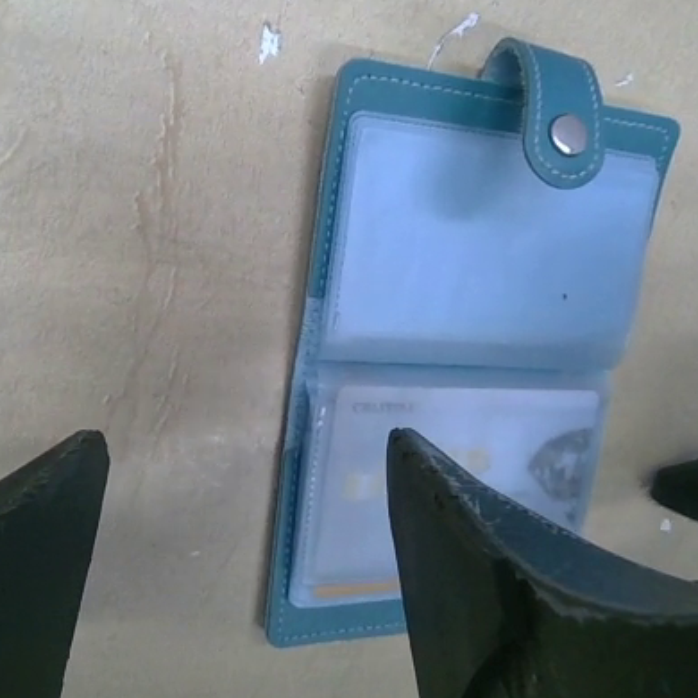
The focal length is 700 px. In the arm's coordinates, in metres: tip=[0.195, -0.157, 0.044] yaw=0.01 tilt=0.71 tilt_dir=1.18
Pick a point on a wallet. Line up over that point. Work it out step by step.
Wallet: pixel (485, 204)
Where the gripper would land: (208, 402)
Offset right in the image ≈ 0.070 m
Offset up in the image ≈ 0.050 m
Image right, in the arm's axes = (cos(yaw), sin(yaw)) = (cos(0.01), sin(0.01)) = (1.000, 0.010)
Image up, in the arm's axes = (-sin(yaw), cos(yaw)) = (-0.010, 1.000)
Move = offset right * image right + offset up * image up = 0.070 * (1.000, 0.010) + 0.050 * (-0.010, 1.000) = (0.070, 0.051) m
Goal = tip + move = (0.195, -0.157) + (0.070, 0.051) = (0.265, -0.106) m
Length of the move = sqrt(0.070^2 + 0.051^2) = 0.087 m
Lined up to begin with (within 0.02 m)? 0.087 >= 0.02, so no
